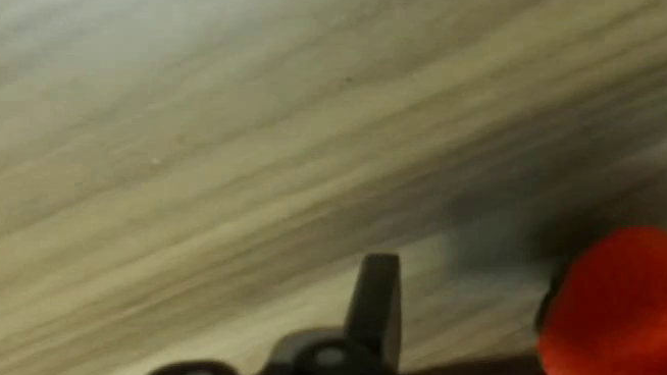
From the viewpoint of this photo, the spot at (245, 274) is 196 mm away.
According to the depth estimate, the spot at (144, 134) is 183 mm from the camera.
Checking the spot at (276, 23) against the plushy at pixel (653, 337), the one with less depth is the plushy at pixel (653, 337).
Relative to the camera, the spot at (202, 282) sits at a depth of 200 mm.
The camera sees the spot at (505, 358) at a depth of 194 mm.
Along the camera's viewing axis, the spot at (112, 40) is 174 mm out.
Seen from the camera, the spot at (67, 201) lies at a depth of 195 mm.
